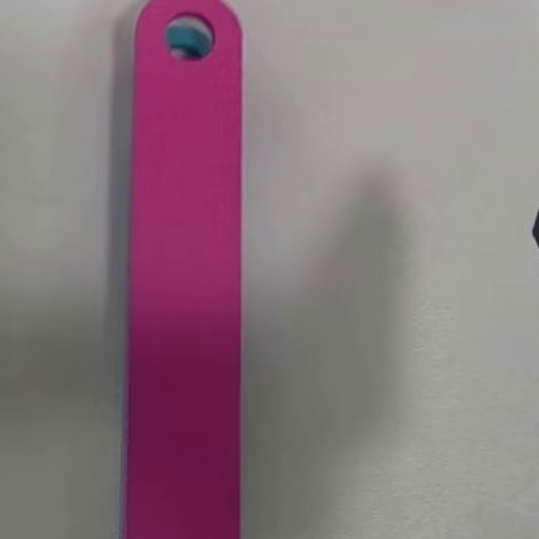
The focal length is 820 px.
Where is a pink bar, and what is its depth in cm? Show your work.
Position in the image: (185, 306)
Edge pixels: (128, 336), (241, 336)
Apparent size = 241 - 128 = 113 px
Physical size ≈ 2.0 cm
Distance from the camera = focal length · physical size / apparent size = 820 · 2.0 / 113 = 14.5 cm
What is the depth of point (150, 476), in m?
0.139
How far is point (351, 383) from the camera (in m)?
0.158
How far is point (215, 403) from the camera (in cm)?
14.4
